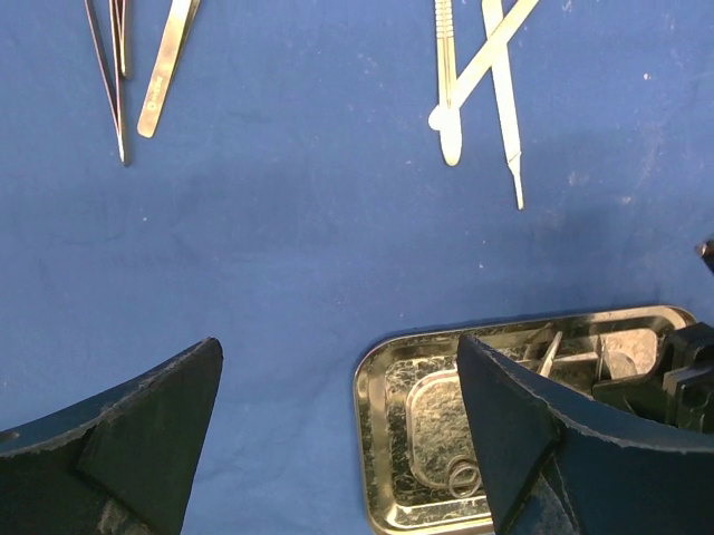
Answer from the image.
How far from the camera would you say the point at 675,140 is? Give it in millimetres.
273 millimetres
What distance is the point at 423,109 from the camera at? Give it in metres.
0.255 metres
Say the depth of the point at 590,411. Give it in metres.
0.081 metres
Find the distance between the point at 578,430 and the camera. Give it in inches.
2.7 inches
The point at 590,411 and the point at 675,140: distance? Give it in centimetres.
26.9 centimetres
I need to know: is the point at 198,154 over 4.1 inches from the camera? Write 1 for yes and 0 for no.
1
